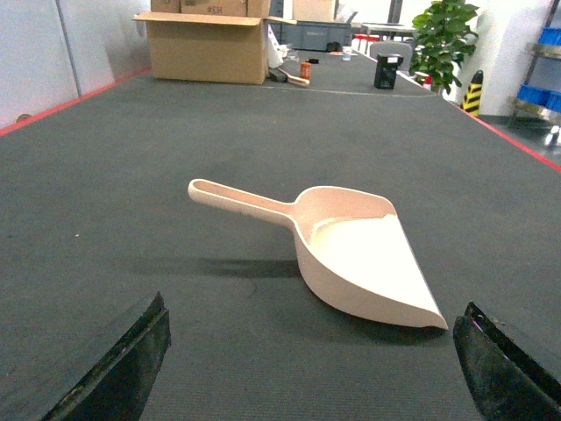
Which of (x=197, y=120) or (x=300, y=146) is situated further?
(x=197, y=120)

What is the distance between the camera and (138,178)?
664 millimetres

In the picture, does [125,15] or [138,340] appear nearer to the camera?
[138,340]

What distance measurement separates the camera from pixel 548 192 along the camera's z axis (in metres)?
0.652

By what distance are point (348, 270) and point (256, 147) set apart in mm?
505

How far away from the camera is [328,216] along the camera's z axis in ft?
1.700

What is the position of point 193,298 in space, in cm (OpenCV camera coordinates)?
(-10.5, 8.7, 38.7)

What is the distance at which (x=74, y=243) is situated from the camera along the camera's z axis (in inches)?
18.30

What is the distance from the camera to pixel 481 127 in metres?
1.005

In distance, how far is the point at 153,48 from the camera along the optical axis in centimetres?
140.4

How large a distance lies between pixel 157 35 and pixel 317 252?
1318 mm

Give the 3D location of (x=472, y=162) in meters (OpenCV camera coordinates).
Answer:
(0.408, -0.126, 0.785)

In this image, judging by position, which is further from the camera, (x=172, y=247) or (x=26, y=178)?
(x=26, y=178)

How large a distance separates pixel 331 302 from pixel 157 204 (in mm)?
340

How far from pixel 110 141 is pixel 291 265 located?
0.644 m

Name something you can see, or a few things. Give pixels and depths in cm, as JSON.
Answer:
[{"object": "scoop", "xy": [351, 254], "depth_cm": 45.5}]

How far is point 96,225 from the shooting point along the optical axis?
505 mm

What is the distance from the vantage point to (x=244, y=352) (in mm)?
329
